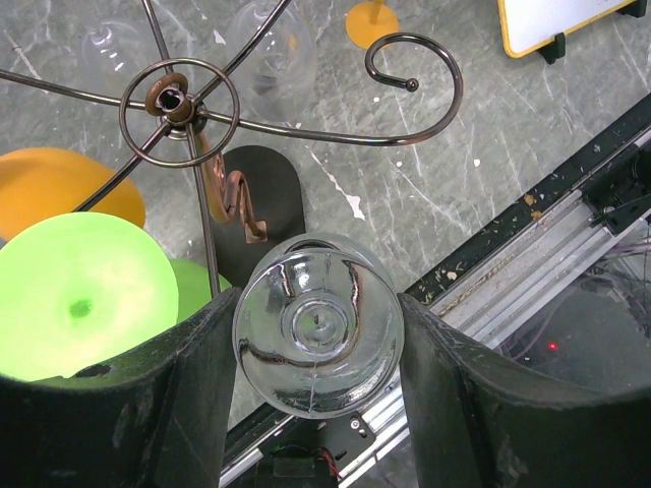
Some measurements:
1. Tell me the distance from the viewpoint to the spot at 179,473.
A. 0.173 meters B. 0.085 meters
B
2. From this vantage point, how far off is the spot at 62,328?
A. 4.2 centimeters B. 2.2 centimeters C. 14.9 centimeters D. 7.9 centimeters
C
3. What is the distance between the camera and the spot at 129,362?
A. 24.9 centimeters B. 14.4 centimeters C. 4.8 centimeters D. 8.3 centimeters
D
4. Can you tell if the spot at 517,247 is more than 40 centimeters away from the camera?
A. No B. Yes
B
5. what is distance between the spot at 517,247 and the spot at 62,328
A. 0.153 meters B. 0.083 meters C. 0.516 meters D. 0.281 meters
C
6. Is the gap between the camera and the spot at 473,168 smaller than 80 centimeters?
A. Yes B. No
A
